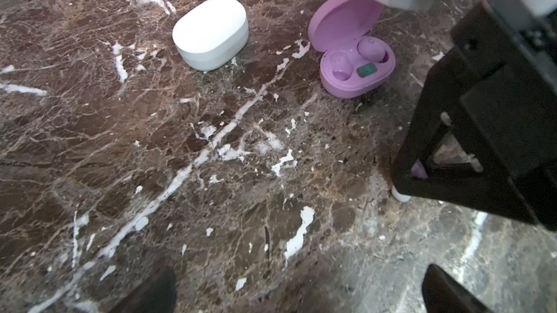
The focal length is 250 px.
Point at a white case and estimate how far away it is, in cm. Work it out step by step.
Pixel: (210, 32)
Opposite edges: (181, 55), (245, 11)
Size in the image = √((245 − 181)² + (55 − 11)²) = 78 px
Physical size ≈ 5.8 cm
Distance from the camera = focal length × physical size / size in the image = 250 × 5.8 / 78 = 18.6 cm
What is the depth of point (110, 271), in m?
0.14
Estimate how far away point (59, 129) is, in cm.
17.7
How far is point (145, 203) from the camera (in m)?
0.16
